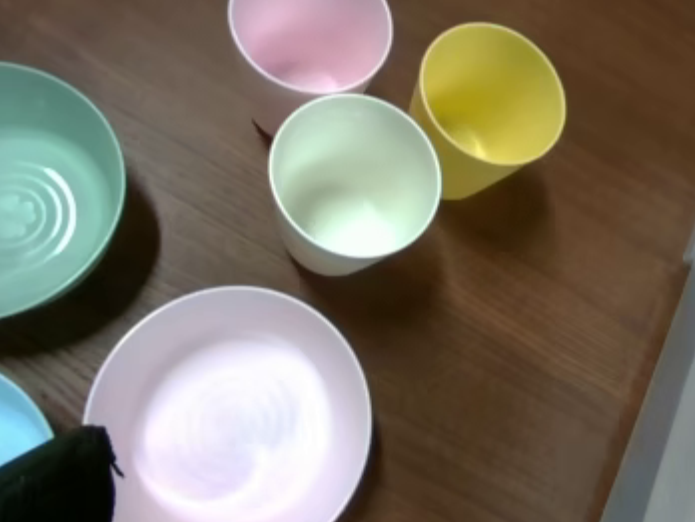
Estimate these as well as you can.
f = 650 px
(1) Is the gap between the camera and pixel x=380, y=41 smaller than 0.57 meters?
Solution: yes
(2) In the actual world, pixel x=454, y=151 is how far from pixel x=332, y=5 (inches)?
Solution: ~4.1 inches
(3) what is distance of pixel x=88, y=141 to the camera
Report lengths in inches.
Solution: ~13.1 inches
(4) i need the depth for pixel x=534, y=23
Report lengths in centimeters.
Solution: ~42.4 centimeters
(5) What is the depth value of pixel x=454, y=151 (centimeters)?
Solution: ~30.2 centimeters
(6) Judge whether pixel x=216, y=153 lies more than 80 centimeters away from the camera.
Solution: no
